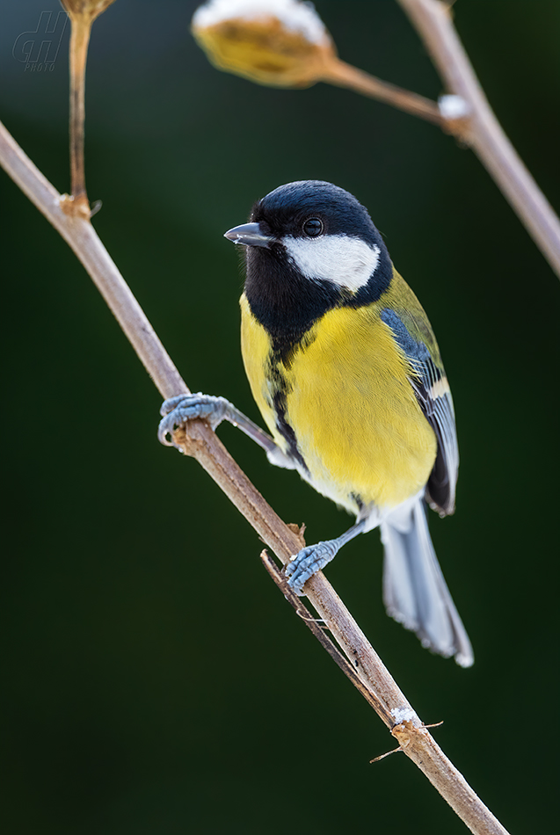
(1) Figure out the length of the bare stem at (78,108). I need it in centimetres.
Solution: About 4cm
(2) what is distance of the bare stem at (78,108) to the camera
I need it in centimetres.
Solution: About 24cm
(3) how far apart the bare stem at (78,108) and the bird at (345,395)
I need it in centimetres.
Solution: About 9cm
